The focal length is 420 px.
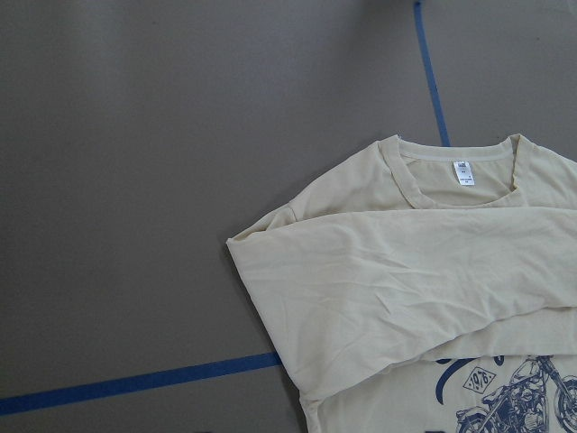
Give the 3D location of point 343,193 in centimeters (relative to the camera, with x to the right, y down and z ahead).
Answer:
(4.9, -2.3, 37.2)

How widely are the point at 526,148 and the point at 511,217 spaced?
0.303 ft

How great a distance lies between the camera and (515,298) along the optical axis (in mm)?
402

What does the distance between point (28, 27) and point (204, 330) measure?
266 millimetres

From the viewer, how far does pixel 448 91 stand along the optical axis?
45.1 cm

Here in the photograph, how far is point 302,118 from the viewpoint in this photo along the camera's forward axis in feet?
1.25

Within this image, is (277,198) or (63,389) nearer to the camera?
(63,389)

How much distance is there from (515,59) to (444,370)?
37.6 centimetres

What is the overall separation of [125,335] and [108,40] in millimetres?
231

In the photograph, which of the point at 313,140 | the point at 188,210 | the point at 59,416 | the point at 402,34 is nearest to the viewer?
the point at 59,416

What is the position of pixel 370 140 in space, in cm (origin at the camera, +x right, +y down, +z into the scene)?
(7.8, -7.5, 40.1)

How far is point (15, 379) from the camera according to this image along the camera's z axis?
262mm

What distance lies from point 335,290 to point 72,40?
0.29 m

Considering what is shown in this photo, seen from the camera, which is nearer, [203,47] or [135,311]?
[135,311]

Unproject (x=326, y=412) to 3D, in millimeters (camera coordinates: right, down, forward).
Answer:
(29, 147, 319)

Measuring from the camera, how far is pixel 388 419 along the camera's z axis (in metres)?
0.34

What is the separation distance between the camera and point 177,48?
13.99 inches

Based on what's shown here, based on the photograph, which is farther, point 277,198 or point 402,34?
point 402,34

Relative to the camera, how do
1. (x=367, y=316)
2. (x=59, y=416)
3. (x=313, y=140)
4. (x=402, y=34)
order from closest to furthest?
(x=59, y=416)
(x=367, y=316)
(x=313, y=140)
(x=402, y=34)

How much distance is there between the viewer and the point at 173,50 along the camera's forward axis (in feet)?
1.16

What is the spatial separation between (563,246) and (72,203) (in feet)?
1.55

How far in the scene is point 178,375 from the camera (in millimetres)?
293

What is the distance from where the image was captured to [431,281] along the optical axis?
0.38m
